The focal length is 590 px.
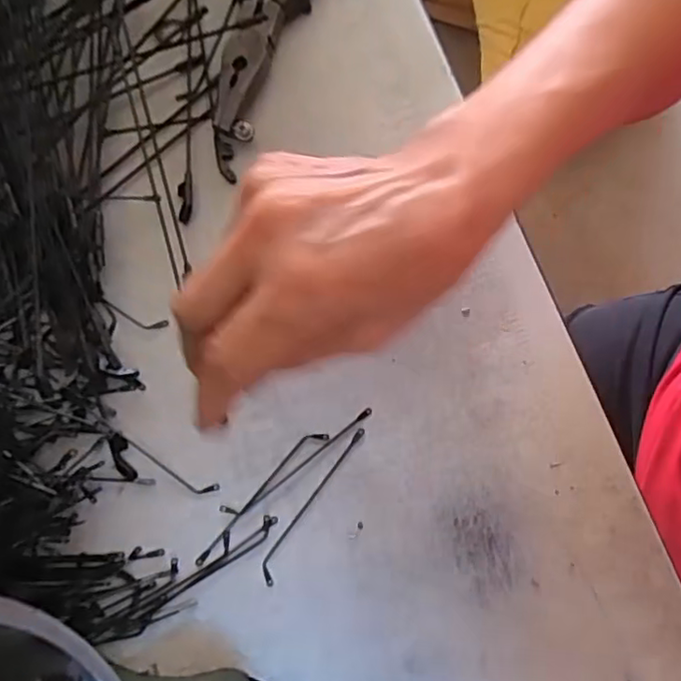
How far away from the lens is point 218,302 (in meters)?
0.225

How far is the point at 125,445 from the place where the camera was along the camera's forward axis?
12.48 inches

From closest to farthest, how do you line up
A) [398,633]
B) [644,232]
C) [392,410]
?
[398,633] → [392,410] → [644,232]

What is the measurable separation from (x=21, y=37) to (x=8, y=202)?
0.102m

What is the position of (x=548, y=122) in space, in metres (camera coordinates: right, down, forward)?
(0.083, -0.083, 0.233)

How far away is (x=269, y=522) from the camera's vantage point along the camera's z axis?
29.4 centimetres

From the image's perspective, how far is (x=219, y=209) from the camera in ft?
1.164

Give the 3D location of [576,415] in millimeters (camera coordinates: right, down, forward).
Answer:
(120, 38, 278)

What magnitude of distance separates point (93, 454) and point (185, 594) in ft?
0.273

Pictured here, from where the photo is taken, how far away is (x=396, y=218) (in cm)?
21.6

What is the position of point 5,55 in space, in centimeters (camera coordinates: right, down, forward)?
(-16.6, -14.2, 38.6)

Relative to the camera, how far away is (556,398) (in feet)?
0.930

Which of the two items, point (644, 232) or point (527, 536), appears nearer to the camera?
point (527, 536)

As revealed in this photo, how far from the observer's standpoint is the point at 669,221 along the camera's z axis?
1.102 meters

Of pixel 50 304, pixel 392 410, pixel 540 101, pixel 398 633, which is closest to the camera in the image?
pixel 540 101

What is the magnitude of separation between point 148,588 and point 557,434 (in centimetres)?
21.2

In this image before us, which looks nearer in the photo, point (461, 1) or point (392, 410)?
point (392, 410)

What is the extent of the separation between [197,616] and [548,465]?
184 mm

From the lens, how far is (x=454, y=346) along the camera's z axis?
1.001 feet

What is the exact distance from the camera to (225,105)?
359 mm

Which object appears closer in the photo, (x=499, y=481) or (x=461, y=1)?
(x=499, y=481)

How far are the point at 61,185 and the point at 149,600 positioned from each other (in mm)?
218

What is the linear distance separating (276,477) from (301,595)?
0.059 metres
